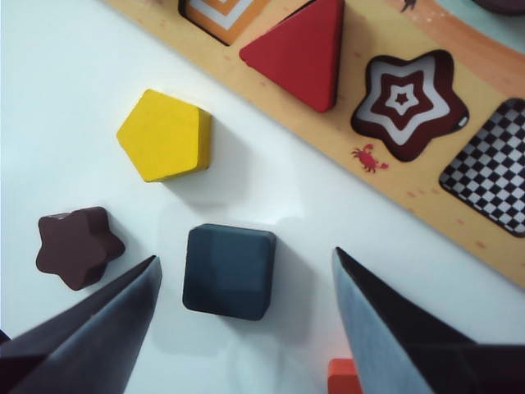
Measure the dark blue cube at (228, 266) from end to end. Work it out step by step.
Physical span ≈ 3.3 cm
Opposite edges: (224, 315), (233, 227)
Span in pixels = √((233 − 224)² + (315 − 227)²) = 88 px
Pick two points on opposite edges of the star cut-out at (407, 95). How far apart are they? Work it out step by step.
Physical span ≈ 3.1 cm
Opposite edges: (404, 60), (413, 159)
Span in pixels = √((413 − 404)² + (159 − 60)²) = 99 px
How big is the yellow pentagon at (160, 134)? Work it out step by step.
Physical span ≈ 3.5 cm
Opposite edges: (117, 134), (209, 136)
Span in pixels = √((209 − 117)² + (136 − 134)²) = 92 px
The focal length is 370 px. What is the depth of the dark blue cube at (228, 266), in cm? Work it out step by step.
Depth = focal length × physical span ÷ span in pixels = 370 × 3.3 ÷ 88 = 13.9 cm
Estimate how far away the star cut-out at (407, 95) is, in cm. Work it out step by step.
Depth = focal length × physical span ÷ span in pixels = 370 × 3.1 ÷ 99 = 11.6 cm
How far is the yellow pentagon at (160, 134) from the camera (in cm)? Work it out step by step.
Depth = focal length × physical span ÷ span in pixels = 370 × 3.5 ÷ 92 = 14.1 cm
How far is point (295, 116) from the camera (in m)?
0.132
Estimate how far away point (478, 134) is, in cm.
11.7
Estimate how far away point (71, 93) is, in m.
0.157
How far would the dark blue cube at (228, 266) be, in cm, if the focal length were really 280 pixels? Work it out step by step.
Depth = focal length × physical span ÷ span in pixels = 280 × 3.3 ÷ 88 = 10.5 cm
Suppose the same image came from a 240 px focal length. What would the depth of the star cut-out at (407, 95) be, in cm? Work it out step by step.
Depth = focal length × physical span ÷ span in pixels = 240 × 3.1 ÷ 99 = 7.5 cm
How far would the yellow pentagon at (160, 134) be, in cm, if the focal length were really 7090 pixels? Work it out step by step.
Depth = focal length × physical span ÷ span in pixels = 7090 × 3.5 ÷ 92 = 269.7 cm
